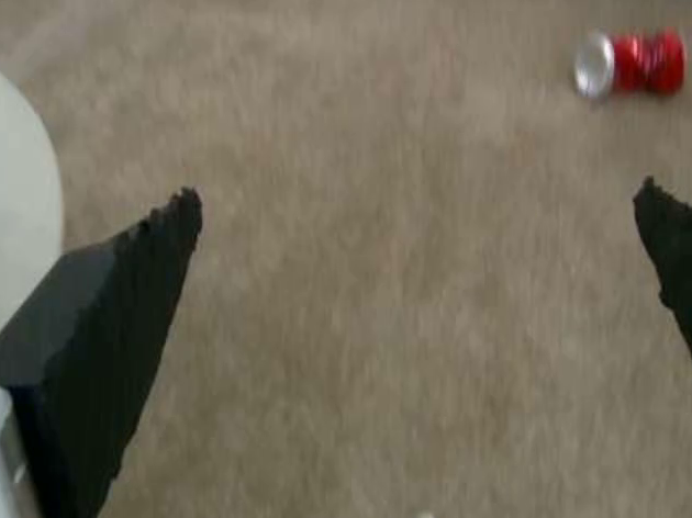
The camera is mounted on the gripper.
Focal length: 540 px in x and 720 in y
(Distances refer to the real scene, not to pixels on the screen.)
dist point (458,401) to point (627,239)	9 inches
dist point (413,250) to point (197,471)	9 inches
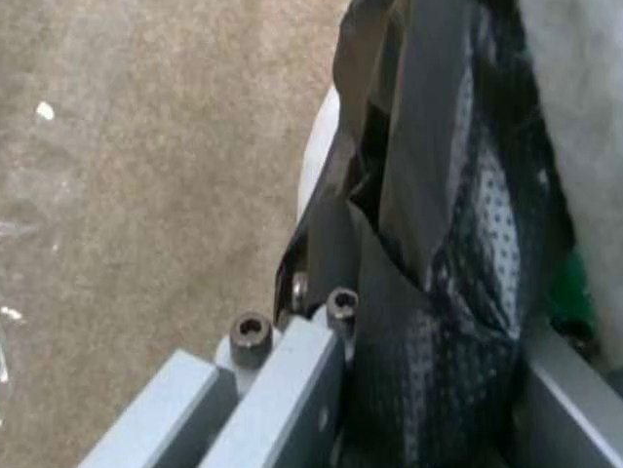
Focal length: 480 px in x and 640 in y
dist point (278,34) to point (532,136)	17 inches
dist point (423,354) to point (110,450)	2 inches
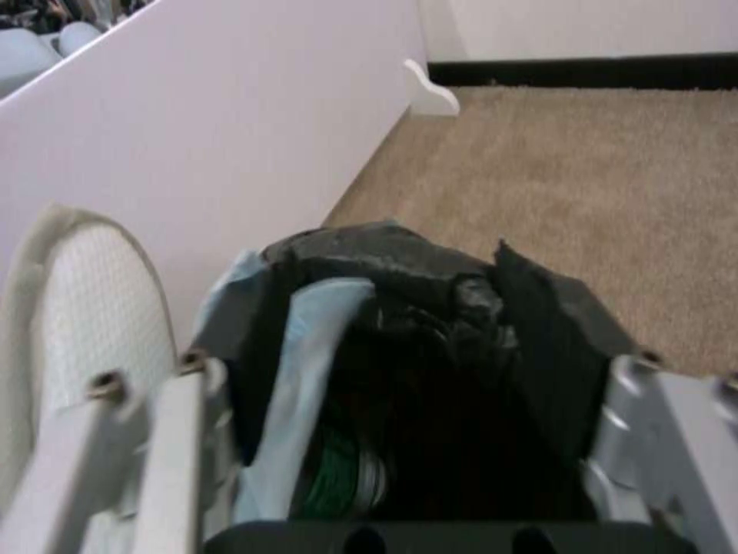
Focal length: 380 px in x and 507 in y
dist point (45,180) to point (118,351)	16 inches
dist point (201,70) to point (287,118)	7 inches
